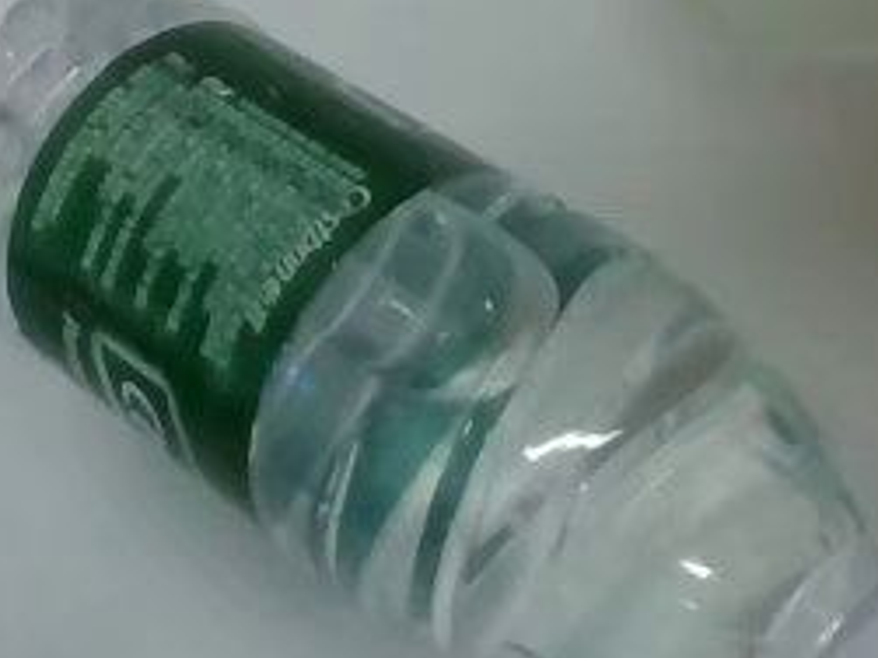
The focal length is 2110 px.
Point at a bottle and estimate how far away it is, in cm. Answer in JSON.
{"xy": [466, 404], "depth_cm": 25.7}
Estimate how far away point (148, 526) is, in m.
0.326
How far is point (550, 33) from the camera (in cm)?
36.0
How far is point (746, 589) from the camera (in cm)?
24.6
